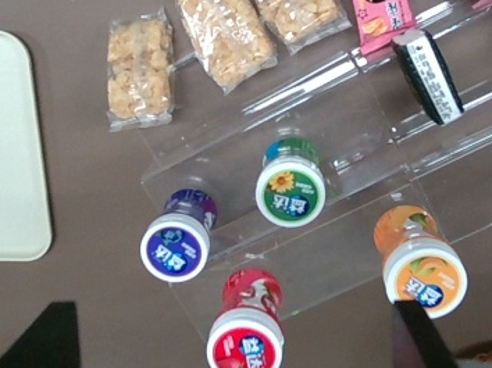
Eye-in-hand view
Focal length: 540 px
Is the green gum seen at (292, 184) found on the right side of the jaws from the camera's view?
yes
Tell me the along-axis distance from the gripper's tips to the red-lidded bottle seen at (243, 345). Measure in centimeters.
21.2 centimeters
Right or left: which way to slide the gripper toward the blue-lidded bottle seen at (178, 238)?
left
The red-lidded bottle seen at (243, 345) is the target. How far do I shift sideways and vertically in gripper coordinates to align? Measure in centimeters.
left by 1.3 centimeters, then down by 13.5 centimeters
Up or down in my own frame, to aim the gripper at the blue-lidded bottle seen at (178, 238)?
down
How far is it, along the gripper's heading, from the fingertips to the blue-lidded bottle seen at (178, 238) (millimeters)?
268 millimeters
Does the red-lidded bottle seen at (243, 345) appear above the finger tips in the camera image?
no
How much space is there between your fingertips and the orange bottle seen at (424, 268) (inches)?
9.5 inches
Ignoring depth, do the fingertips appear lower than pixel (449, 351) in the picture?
no
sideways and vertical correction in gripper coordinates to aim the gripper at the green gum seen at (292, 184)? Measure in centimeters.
right by 2.3 centimeters, then down by 3.0 centimeters
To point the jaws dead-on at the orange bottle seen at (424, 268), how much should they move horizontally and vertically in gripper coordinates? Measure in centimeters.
right by 11.1 centimeters, then down by 7.3 centimeters
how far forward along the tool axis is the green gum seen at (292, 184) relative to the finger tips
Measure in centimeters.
26.7 centimeters
